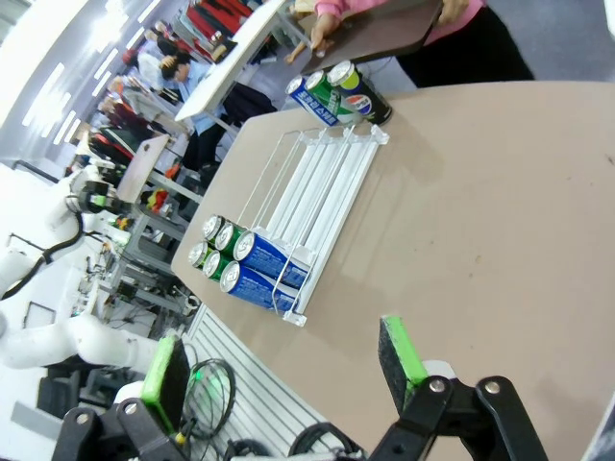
Which lies at a shorter distance from the camera: the spot at pixel (392, 104) or the spot at pixel (489, 247)? the spot at pixel (489, 247)
Guess how far the spot at pixel (141, 239) is from the lens. about 286.0 cm
Please verify whether the lens is less than 100 cm from the spot at pixel (261, 14). Return a boolean. false
the spot at pixel (110, 248) further from lens than the spot at pixel (329, 375)
Return a boolean. true
